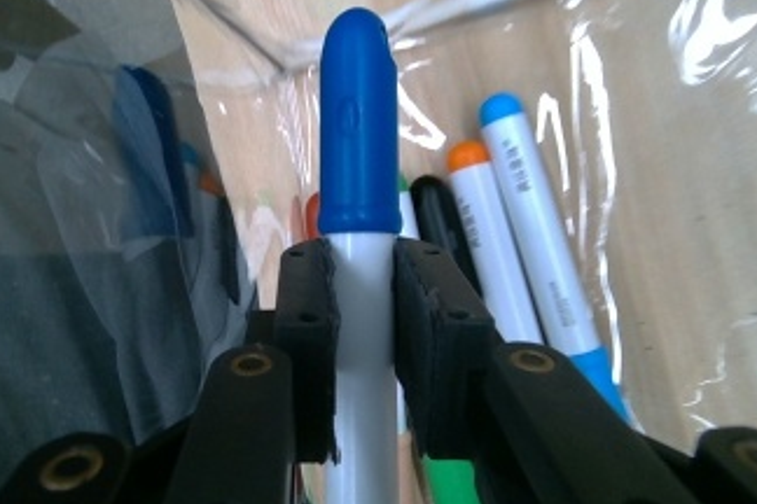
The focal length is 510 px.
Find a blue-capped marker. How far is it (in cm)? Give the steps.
Pixel: (557, 290)
Edge pixels: (525, 268), (572, 253)
Span in the image = √((572 - 525)² + (268 - 253)²) = 49 px
Actual span ≈ 1.5 cm
Distance = focal length × actual span / span in the image = 510 × 1.5 / 49 = 15.6 cm
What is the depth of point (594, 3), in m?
0.17
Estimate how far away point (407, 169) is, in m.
0.19
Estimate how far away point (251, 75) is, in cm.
21.2
